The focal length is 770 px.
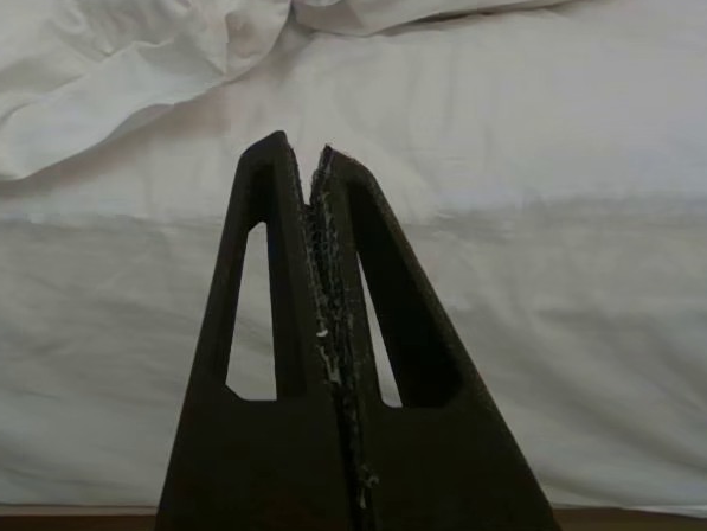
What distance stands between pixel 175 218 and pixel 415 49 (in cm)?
17.2

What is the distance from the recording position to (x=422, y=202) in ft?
1.257

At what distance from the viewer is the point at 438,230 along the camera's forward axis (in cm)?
38.8

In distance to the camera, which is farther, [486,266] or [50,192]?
[486,266]

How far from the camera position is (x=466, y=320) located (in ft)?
1.346

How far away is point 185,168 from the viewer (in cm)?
37.8

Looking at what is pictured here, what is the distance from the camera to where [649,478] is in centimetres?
49.7

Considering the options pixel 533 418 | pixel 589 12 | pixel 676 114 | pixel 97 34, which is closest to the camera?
pixel 97 34

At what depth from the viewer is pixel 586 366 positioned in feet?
1.420

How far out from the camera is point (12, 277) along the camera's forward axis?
1.237 ft

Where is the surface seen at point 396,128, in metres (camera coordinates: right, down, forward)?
(0.021, -0.071, 0.399)

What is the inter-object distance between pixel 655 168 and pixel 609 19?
0.132 m

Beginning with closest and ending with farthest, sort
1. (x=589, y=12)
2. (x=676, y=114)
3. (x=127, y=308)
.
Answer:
(x=127, y=308) < (x=676, y=114) < (x=589, y=12)

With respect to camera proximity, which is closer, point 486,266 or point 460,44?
point 486,266

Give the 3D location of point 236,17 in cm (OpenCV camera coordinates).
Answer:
(-6.0, -12.7, 38.0)

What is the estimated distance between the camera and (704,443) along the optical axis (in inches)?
18.85

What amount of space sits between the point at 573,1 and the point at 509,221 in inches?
7.75

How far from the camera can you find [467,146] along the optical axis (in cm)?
39.7

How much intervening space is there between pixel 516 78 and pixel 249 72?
5.78 inches

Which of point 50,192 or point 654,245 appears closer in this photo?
point 50,192

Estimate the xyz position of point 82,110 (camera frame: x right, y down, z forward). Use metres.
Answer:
(-0.130, -0.073, 0.348)

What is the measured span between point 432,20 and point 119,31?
0.643 feet
